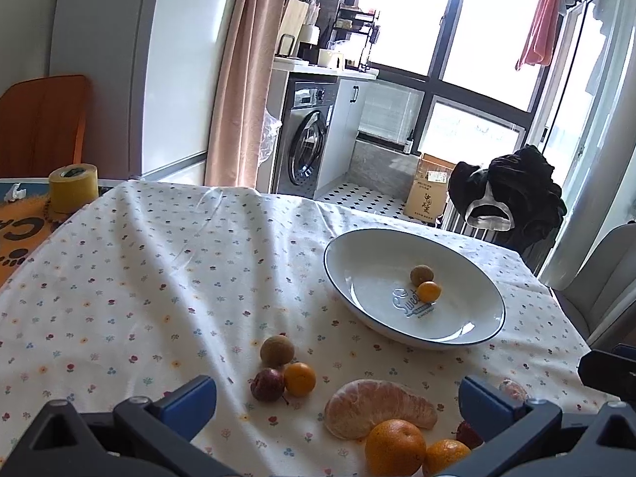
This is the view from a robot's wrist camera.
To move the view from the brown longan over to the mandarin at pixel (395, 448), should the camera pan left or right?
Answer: Right
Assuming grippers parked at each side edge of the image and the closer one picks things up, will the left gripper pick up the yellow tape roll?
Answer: Yes
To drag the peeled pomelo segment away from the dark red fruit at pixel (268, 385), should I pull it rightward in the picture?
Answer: Yes
